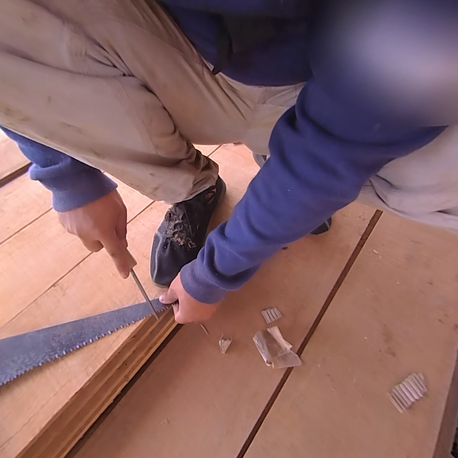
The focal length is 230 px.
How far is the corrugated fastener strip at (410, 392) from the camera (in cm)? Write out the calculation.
Edges: (392, 403), (424, 378)
True size ≈ 6.2 cm
Size in the image = √((424 - 392)² + (403 - 378)²) = 41 px
Depth = focal length · true size / size in the image = 230 · 6.2 / 41 = 34.8 cm
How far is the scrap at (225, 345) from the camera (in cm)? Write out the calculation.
Edges: (230, 337), (221, 353)
True size ≈ 3.2 cm
Size in the image = √((230 - 221)² + (353 - 337)²) = 18 px
Depth = focal length · true size / size in the image = 230 · 3.2 / 18 = 40.9 cm
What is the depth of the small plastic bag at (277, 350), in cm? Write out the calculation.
Edges: (263, 329), (287, 368)
True size ≈ 7.5 cm
Size in the image = √((287 - 263)² + (368 - 329)²) = 46 px
Depth = focal length · true size / size in the image = 230 · 7.5 / 46 = 37.5 cm
